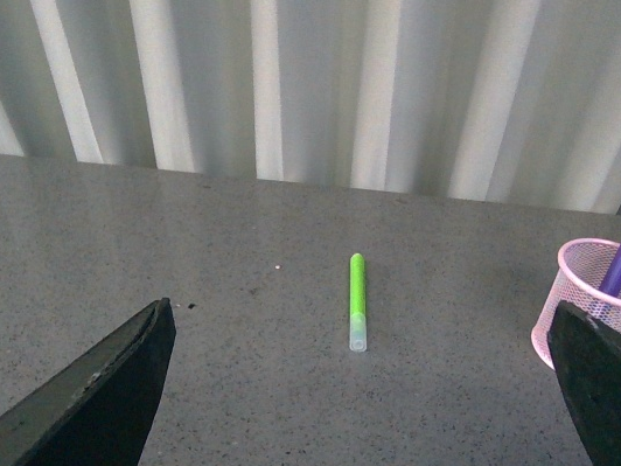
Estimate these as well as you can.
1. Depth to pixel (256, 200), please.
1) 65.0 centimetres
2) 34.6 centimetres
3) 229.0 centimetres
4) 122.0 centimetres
1
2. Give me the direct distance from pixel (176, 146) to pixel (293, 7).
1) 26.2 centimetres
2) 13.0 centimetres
1
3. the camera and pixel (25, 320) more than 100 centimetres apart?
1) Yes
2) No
2
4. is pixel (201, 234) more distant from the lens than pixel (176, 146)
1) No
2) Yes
1
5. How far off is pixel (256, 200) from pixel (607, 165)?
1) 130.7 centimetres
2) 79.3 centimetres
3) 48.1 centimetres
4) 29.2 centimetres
3
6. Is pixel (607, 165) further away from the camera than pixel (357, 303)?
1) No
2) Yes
2
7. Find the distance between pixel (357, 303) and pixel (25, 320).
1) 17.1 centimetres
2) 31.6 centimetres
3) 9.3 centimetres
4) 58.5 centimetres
2
